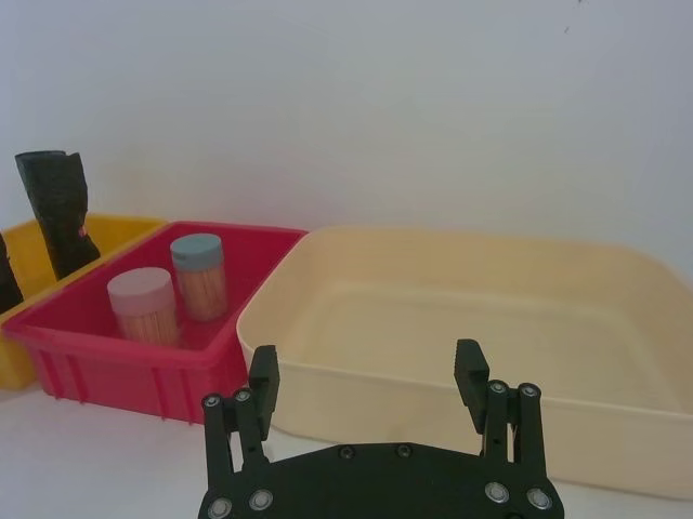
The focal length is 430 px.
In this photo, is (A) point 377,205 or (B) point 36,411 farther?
(A) point 377,205

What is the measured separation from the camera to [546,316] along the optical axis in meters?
0.405

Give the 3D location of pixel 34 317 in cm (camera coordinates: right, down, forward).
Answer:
(-23.3, 4.3, 31.9)

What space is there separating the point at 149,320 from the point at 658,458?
33.9 cm

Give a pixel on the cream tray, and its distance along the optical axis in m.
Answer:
(606, 434), 0.226 m

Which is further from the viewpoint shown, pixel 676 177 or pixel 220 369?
pixel 676 177

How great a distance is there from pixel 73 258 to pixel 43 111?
0.795 ft

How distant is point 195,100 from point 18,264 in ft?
0.846

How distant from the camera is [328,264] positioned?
0.445m

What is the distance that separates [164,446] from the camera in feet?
0.972

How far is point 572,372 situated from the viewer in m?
0.346

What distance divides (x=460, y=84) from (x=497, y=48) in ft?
0.139

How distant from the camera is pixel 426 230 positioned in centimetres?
42.4

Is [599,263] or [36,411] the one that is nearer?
[36,411]

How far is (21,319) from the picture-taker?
0.311m

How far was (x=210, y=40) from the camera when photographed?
440mm

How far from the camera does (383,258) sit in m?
0.437

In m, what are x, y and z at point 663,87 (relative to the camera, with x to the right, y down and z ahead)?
(0.269, -0.146, 0.355)
